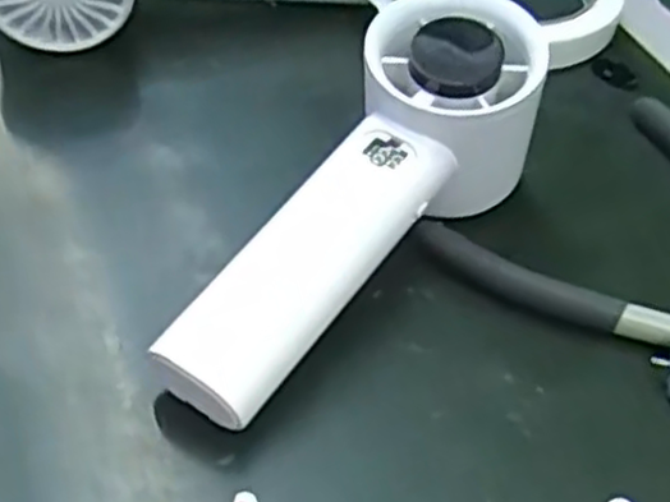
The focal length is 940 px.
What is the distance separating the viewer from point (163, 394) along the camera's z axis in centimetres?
27.3

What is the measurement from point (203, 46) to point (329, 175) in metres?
0.133

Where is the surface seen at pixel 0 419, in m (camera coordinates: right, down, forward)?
(-0.090, 0.046, 0.259)

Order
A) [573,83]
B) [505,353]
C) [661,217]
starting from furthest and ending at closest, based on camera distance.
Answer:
[573,83] → [661,217] → [505,353]

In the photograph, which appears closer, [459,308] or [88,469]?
[88,469]

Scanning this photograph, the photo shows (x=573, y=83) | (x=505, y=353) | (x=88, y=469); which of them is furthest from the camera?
(x=573, y=83)

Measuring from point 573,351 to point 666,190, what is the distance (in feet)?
0.290

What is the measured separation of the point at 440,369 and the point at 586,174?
0.378 feet

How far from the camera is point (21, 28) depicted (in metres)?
0.353

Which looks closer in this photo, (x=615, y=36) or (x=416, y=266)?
(x=416, y=266)

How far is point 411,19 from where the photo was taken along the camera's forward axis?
30.4 cm

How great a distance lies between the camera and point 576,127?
370 millimetres

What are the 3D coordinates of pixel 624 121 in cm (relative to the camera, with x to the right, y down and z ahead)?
(11.7, -5.2, 37.3)

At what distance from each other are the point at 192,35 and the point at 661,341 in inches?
8.76

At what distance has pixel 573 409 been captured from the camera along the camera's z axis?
0.909ft

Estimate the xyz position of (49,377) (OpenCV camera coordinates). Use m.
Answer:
(-0.081, 0.036, 0.271)

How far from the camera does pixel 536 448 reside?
0.873 feet

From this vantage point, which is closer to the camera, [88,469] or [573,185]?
[88,469]

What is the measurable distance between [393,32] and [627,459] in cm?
15.0

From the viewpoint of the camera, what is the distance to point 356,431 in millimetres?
264

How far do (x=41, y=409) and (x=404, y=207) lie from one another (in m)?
0.118

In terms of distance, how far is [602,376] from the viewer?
0.286 metres

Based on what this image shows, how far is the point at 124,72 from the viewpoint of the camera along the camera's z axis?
37.4cm
